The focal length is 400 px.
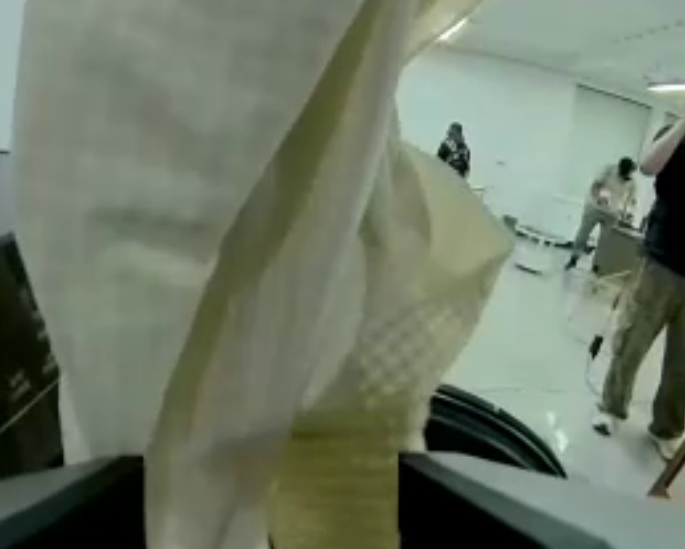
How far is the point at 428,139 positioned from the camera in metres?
5.44

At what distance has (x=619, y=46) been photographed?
152.79 inches

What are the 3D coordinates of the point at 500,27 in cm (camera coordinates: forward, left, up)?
(439.5, -202.3, 298.9)

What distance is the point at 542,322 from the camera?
291.0cm

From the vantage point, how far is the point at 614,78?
4.90 m

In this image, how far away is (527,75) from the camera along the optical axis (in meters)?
5.25

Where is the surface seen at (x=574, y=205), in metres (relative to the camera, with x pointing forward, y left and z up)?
(5.364, -3.293, 0.944)

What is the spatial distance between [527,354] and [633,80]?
4.87 metres

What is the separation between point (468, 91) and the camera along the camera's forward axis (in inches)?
208.85

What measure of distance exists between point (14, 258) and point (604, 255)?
15.284 ft

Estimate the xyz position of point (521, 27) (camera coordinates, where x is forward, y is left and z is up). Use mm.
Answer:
(4222, -2216, 2890)

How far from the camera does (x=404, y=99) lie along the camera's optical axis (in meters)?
5.32

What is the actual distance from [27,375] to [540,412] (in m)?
2.10

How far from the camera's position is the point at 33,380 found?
176 mm

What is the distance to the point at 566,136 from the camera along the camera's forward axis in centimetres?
540.4
